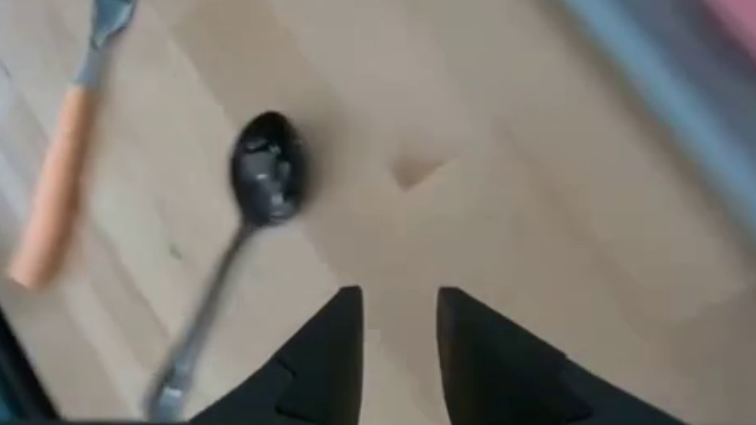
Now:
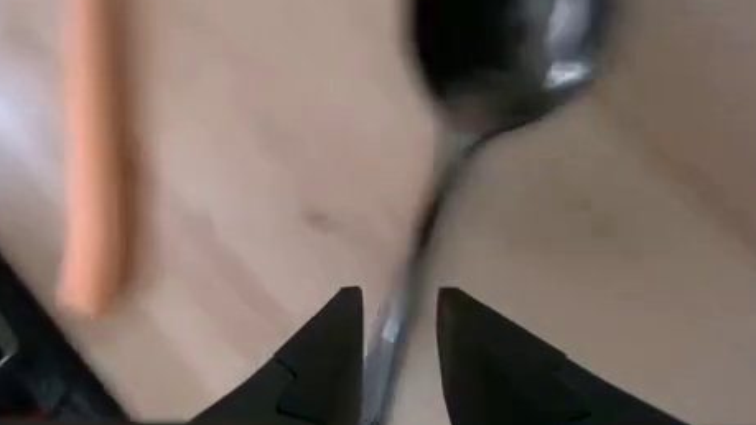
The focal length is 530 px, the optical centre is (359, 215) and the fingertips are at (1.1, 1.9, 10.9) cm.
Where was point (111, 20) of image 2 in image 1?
[83, 123]
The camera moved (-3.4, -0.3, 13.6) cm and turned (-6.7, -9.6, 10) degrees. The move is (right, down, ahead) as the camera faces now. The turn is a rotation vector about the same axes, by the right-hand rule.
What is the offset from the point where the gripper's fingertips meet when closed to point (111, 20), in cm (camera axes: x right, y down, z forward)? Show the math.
Match in image 1: (83, 123)
Lens distortion: small
Corrected for the turn = (83, 123) rotated by (6.7, 9.6, -10) degrees = (167, 107)
Parallax in y = 107 - 20 = 87 px
Pixels from centre = 107 - 215 = -108 px
Depth = (focal length * move down - pixels from centre * move ahead) / parallax = (530 * (-0.3) - (-108) * 13.6) / 87 = (-159 - (-1468.8)) / 87 = 1309.8 / 87 = 15.1 cm
Right of the camera = (x - centre x) * depth / focal length = (111 - 359) * 15.1 / 530 = -7.1 cm
Down from the camera = (y - centre y) * depth / focal length = (20 - 215) * 15.1 / 530 = -5.6 cm
Offset = (right, down, depth) - fingertips = (-7.1, -5.6, 15.1) - (1.1, 1.9, 10.9) = (-8.2, -7.5, 4.2) cm
Between the fingers? no
